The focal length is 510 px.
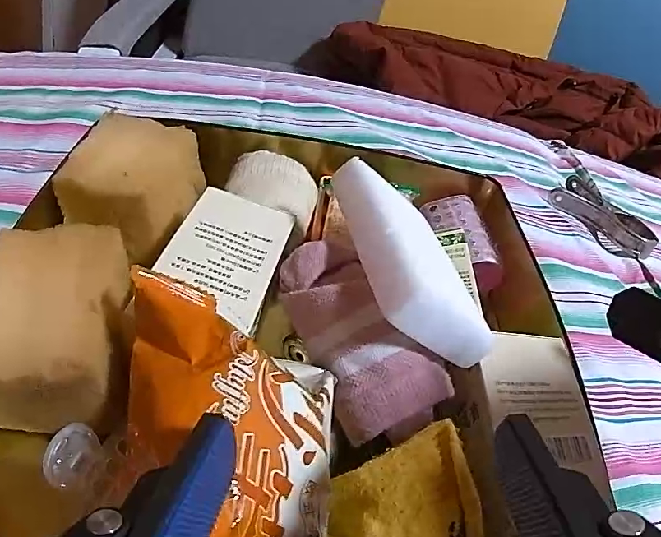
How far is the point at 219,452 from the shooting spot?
0.105 meters

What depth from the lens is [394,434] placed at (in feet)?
0.622

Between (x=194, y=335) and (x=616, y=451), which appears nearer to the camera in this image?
(x=194, y=335)

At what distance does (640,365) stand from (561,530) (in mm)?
289

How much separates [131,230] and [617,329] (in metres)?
0.220

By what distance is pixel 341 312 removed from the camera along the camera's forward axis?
0.203 meters

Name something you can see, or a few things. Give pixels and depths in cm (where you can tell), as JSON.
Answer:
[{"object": "gold tray", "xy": [522, 303], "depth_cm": 26.7}, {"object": "metal clip", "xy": [606, 222], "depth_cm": 40.5}, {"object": "red jacket", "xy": [532, 90], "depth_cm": 88.3}, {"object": "white foam block", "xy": [409, 263], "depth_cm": 18.3}, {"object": "orange snack bag", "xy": [244, 419]}, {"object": "pink cloth", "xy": [367, 337], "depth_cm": 19.4}]

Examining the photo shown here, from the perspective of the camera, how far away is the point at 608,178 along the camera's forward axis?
1.662ft

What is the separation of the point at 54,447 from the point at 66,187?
13.7 cm

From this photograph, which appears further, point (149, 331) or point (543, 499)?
point (149, 331)

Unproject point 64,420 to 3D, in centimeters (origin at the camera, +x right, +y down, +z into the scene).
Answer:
(-10.5, 5.8, 17.3)

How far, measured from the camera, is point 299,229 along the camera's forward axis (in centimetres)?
26.8

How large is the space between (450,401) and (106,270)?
0.504 feet

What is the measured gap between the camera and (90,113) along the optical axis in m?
0.385

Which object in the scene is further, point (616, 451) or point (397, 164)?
point (397, 164)

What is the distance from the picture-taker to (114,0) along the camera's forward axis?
93.6 centimetres

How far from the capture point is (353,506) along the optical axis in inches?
6.11

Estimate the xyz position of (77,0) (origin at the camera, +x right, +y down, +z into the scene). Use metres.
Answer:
(-0.692, -0.724, 1.105)
